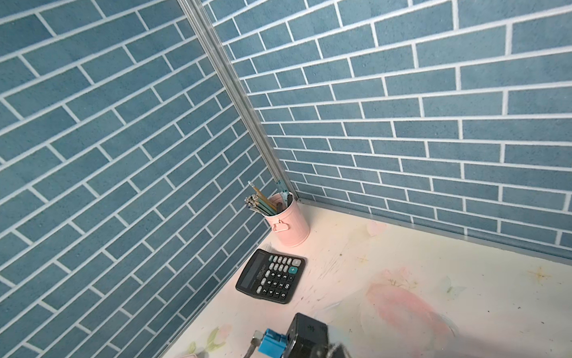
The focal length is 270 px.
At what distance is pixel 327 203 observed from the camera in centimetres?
85.1

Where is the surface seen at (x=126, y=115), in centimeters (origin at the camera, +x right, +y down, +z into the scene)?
(-33.1, -12.2, 63.6)

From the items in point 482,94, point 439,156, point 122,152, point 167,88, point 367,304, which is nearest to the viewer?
point 482,94

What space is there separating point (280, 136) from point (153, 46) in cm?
34.4

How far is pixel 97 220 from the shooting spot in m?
0.619

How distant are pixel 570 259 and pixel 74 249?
0.959 meters

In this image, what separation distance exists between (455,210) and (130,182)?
2.344 ft

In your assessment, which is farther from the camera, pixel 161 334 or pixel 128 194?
pixel 161 334

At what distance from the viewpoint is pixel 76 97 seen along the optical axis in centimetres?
58.2

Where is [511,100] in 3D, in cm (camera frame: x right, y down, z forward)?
(32.7, -10.7, 36.0)

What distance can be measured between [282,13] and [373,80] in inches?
8.37

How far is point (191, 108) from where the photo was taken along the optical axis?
2.376ft

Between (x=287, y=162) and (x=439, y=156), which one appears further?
(x=287, y=162)

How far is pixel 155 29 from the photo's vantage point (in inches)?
25.86

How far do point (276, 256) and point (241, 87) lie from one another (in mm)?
436

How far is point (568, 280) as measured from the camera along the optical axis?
0.389 metres

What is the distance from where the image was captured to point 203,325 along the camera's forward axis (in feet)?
2.238

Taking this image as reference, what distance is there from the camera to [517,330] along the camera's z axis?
1.224 feet

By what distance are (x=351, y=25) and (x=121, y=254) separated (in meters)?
0.650

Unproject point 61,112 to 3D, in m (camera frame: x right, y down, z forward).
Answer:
(-0.406, -0.111, 0.570)

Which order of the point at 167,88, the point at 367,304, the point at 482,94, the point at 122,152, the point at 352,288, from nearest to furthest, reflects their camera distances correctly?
the point at 482,94 < the point at 367,304 < the point at 352,288 < the point at 122,152 < the point at 167,88

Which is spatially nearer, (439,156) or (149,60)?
(439,156)

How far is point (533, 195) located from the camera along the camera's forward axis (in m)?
0.409
